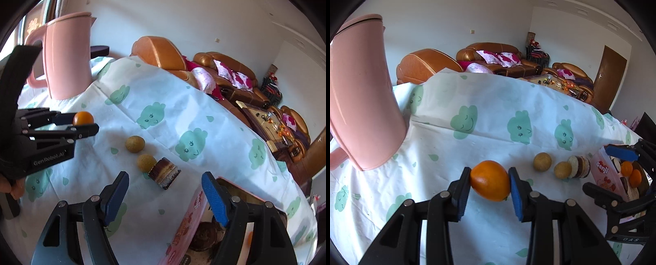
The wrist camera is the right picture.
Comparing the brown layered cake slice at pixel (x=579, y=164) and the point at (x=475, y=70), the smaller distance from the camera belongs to the brown layered cake slice at pixel (x=579, y=164).
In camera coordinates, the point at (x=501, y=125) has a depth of 208 millimeters.
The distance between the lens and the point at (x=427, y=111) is 207 millimeters.
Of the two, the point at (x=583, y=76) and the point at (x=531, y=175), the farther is the point at (x=583, y=76).
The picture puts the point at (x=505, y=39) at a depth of 2547 millimeters.
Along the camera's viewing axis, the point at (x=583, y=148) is 204 millimeters out.
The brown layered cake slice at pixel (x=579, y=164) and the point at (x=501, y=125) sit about 139 millimeters from each other.
